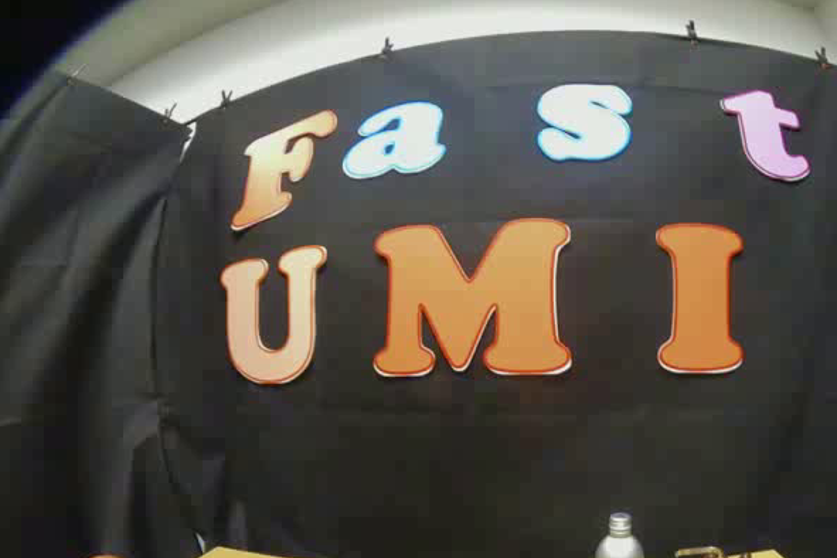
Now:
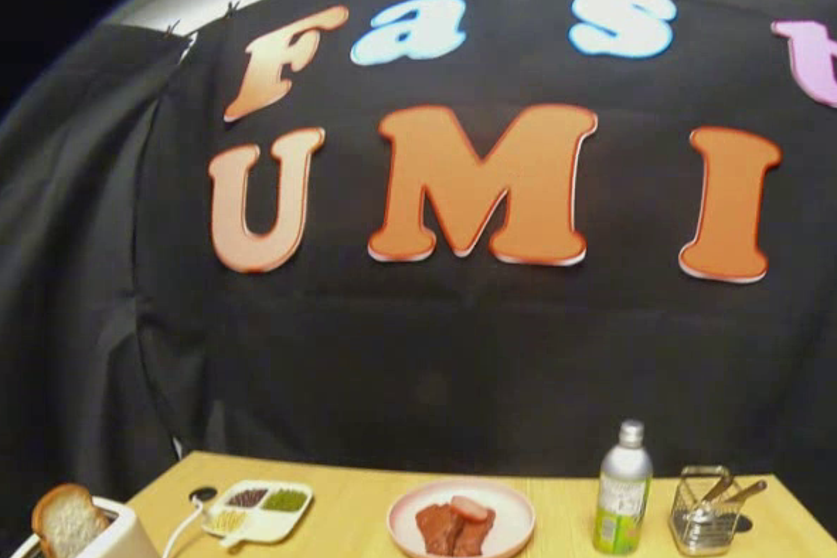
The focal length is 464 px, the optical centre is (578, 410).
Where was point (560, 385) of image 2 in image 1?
[559, 483]
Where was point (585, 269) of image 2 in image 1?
[572, 377]
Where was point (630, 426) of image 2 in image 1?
[619, 517]
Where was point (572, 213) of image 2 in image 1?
[555, 324]
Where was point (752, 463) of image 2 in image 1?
[752, 542]
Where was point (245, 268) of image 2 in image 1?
[262, 380]
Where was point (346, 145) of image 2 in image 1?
[346, 262]
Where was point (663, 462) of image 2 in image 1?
[656, 548]
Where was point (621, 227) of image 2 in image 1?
[601, 333]
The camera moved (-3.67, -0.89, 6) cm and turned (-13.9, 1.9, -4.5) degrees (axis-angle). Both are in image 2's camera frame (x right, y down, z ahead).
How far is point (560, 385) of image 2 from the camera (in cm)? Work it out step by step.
Match in image 1: (559, 483)
Lens distortion: too large to triangulate
Estimated depth ~ 82.2 cm
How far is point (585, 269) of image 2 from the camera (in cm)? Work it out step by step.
Match in image 1: (572, 377)
Lens distortion: too large to triangulate
Estimated depth ~ 74.7 cm
